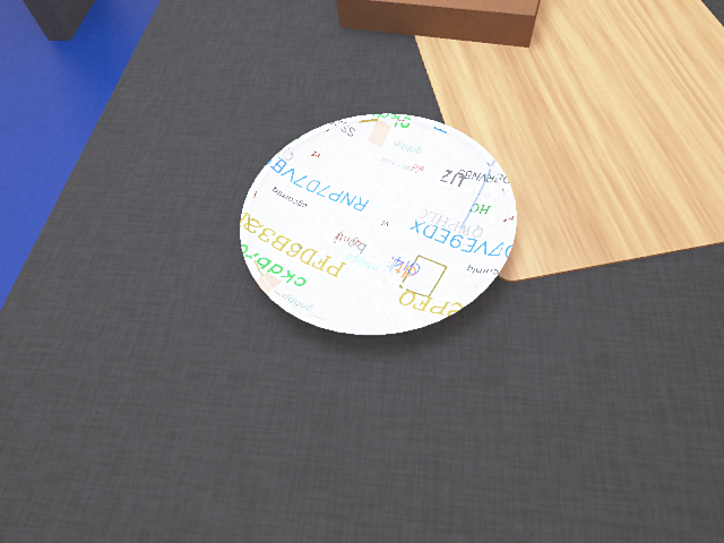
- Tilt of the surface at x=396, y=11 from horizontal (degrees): 90
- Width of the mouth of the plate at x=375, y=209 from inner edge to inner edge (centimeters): 14
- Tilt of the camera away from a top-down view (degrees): 32
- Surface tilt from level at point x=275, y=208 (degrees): 19
